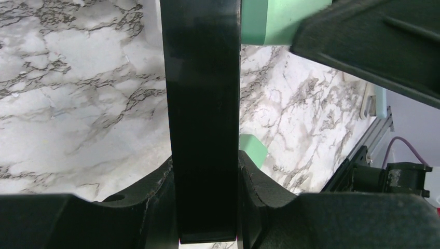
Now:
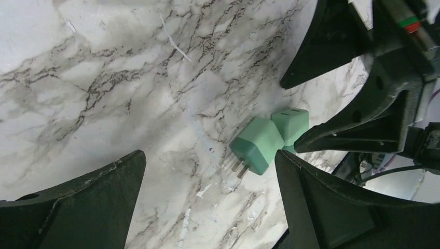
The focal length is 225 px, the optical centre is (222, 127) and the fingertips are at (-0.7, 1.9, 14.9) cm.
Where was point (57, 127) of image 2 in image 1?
[106, 119]
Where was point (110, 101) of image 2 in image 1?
[141, 107]
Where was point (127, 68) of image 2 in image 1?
[155, 87]
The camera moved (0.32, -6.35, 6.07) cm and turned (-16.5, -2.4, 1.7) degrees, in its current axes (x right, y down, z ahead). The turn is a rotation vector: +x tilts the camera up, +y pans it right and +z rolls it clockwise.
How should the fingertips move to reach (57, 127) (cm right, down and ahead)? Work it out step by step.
Same point in image 1: (106, 119)
Lens distortion: small
Corrected for the turn = (106, 119) rotated by (16.5, 2.4, -1.7) degrees = (111, 56)
Parallax in y = 56 - 127 = -71 px
Pixels from centre = 56 - 127 = -71 px
Depth = (focal length * move down - pixels from centre * move ahead) / parallax = (225 * (-6.35) - (-71) * 6.07) / (-71) = (-1428.75 - (-430.97)) / (-71) = -997.78 / (-71) = 14.1 cm
Right of the camera = (x - centre x) * depth / focal length = (57 - 222) * 14.1 / 225 = -10.3 cm
Down from the camera = (y - centre y) * depth / focal length = (127 - 127) * 14.1 / 225 = 0.0 cm
From the fingertips = (right, down, depth) - fingertips = (-10.3, 0.0, 14.1) - (-0.7, 1.9, 14.9) = (-9.6, -1.9, -0.8) cm
Between the fingers? no
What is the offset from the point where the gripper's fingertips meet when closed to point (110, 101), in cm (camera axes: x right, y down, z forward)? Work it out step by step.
Same point in image 1: (141, 107)
Lens distortion: small
Corrected for the turn = (141, 107) rotated by (16.5, 2.4, -1.7) degrees = (145, 41)
Parallax in y = 41 - 101 = -60 px
Pixels from centre = 41 - 127 = -86 px
Depth = (focal length * move down - pixels from centre * move ahead) / parallax = (225 * (-6.35) - (-86) * 6.07) / (-60) = (-1428.75 - (-522.02)) / (-60) = -906.73 / (-60) = 15.1 cm
Right of the camera = (x - centre x) * depth / focal length = (110 - 222) * 15.1 / 225 = -7.5 cm
Down from the camera = (y - centre y) * depth / focal length = (101 - 127) * 15.1 / 225 = -1.7 cm
From the fingertips = (right, down, depth) - fingertips = (-7.5, -1.7, 15.1) - (-0.7, 1.9, 14.9) = (-6.8, -3.6, 0.2) cm
Between the fingers? no
